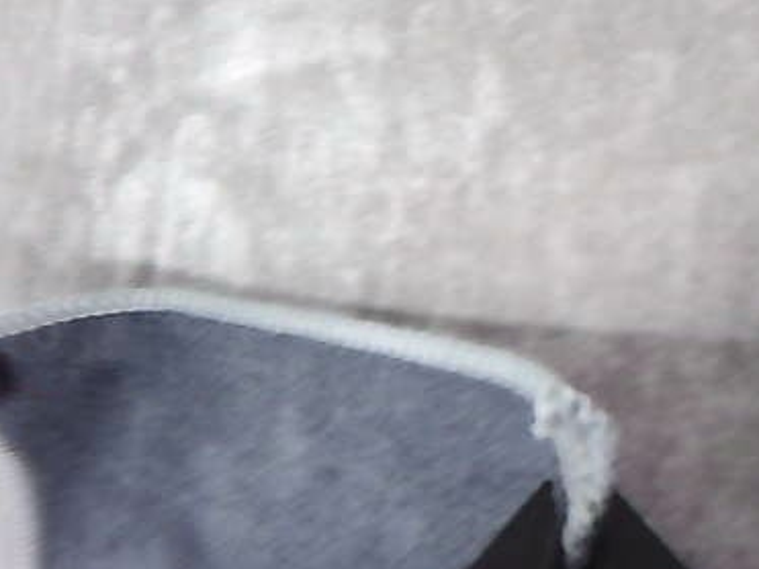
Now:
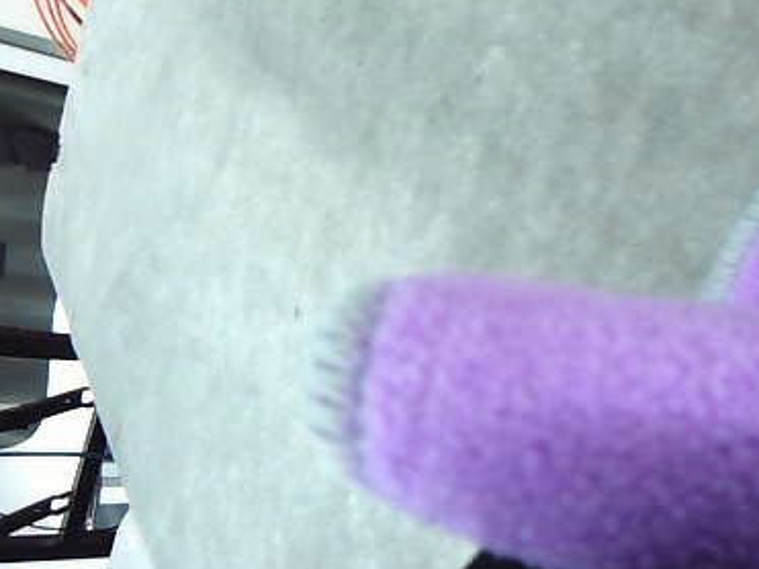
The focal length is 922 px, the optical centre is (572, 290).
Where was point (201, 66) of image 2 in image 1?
out of view
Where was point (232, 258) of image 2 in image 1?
out of view
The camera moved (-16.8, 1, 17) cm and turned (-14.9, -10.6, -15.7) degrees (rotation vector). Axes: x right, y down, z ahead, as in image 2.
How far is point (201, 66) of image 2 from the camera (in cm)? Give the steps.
In image 1: out of view, so can't triangulate
Depth by eye ≈ 44.4 cm
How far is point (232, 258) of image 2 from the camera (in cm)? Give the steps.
In image 1: out of view, so can't triangulate
Depth by eye ≈ 38.0 cm
